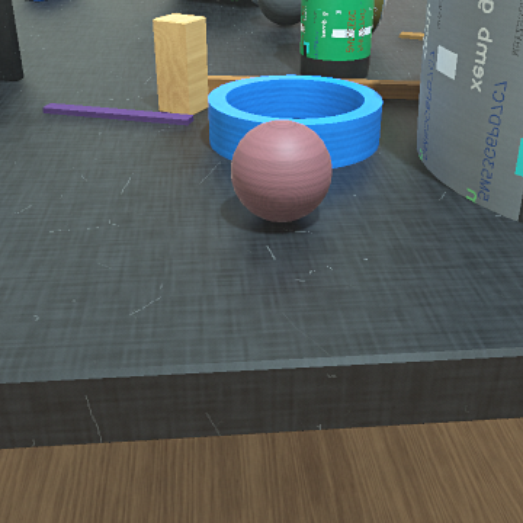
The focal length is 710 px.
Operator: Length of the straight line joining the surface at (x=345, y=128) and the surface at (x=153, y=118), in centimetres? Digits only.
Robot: 13
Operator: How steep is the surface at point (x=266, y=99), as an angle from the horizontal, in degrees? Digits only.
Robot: 90
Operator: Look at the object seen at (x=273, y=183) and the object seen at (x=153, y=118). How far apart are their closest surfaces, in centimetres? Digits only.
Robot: 12
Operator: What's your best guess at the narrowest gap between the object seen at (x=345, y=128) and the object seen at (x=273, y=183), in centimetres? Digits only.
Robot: 3
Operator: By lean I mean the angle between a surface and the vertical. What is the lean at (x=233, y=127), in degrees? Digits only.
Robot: 0
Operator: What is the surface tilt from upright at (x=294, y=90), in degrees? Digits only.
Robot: 0
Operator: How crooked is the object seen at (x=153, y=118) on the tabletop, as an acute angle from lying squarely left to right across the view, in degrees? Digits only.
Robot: 14
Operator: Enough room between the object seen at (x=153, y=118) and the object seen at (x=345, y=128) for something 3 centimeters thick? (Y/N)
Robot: N
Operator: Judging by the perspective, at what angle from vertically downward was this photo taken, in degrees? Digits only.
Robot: 61
